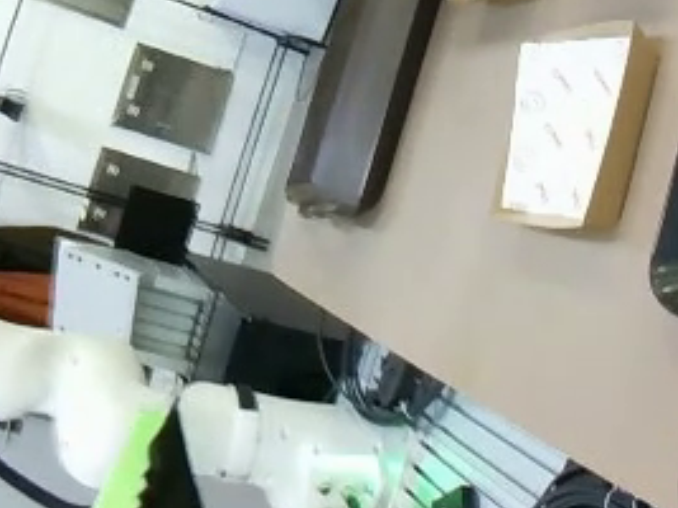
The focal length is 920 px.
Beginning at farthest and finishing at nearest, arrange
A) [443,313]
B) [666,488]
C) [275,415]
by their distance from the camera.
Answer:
[275,415] > [443,313] > [666,488]

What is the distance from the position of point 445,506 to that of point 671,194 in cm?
53.7

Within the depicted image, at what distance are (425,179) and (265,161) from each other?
11.713 feet

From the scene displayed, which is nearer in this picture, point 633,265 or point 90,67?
point 633,265

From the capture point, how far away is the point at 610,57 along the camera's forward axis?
1.976 ft

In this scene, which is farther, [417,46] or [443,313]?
[417,46]

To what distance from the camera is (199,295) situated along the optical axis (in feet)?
7.132

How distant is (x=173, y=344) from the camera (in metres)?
2.151

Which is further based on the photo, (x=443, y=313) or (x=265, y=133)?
(x=265, y=133)

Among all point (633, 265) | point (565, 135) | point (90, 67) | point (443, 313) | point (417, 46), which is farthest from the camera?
point (90, 67)

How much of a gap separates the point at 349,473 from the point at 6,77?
11.132 ft

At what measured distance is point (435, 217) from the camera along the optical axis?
32.97 inches

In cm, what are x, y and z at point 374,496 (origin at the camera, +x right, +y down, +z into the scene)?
(3.9, 28.9, 107.2)

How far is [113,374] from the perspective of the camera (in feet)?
3.341

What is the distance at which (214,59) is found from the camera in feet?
13.918

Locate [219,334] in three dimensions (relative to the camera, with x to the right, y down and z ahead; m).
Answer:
(-0.255, 0.172, 1.958)

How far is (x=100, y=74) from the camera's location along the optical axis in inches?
160.47

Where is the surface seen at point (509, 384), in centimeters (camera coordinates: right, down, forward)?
(12.2, 9.6, 65.9)

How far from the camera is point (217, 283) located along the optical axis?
7.228 feet

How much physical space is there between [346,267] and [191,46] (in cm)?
340.9

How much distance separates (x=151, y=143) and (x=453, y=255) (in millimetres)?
3595

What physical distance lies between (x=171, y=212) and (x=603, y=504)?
188.4 cm

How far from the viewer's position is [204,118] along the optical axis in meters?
4.269
